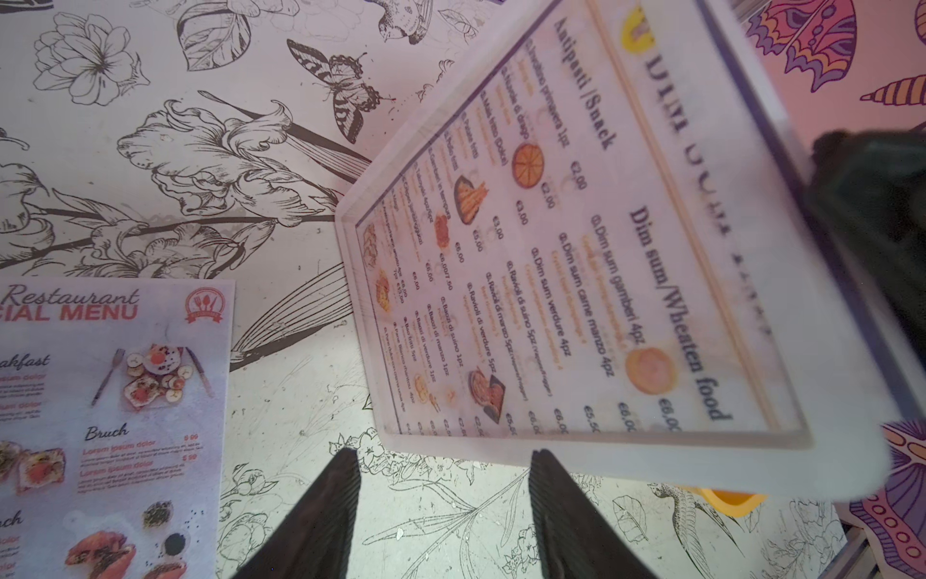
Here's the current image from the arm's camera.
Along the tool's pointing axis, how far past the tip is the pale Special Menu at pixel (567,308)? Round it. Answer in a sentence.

Looking down the gripper's axis, the fingertips are behind the pale Special Menu at pixel (567,308) by 4cm.

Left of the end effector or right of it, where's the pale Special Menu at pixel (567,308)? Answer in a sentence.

Relative to the gripper, the pale Special Menu at pixel (567,308) is on the right.

